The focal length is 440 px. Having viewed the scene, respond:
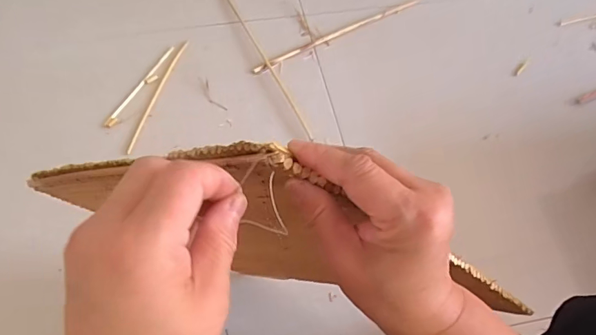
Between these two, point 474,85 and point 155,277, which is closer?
point 155,277

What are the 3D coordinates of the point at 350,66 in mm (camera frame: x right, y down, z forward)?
(123, -239, 1079)

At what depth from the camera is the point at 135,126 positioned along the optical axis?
2.983 feet

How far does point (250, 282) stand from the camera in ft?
2.465

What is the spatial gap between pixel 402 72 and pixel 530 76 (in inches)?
11.69

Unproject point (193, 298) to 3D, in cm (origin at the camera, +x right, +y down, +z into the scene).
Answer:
(-4.5, 5.6, 18.3)

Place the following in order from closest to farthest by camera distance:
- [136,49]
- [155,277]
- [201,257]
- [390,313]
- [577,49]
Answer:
[155,277], [201,257], [390,313], [136,49], [577,49]

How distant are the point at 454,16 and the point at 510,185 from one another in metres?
0.457

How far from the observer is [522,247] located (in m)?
1.211

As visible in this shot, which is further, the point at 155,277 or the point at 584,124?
the point at 584,124

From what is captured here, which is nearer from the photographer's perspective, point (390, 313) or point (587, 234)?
point (390, 313)

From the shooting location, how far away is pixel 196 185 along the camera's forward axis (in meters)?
0.193

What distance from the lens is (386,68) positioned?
1150 mm

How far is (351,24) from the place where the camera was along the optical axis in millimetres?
1086

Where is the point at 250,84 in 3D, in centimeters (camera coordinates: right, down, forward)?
(-10.6, -18.1, 97.9)

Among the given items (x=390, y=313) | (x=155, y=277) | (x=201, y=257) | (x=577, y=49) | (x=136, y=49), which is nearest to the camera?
(x=155, y=277)

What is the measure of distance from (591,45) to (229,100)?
89.1 centimetres

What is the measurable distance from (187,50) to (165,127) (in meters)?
0.205

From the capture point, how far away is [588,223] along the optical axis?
3.549 feet

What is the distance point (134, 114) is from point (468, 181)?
2.886 ft

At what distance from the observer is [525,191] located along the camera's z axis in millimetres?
1179

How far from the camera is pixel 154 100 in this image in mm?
941

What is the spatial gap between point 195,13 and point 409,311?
997 millimetres
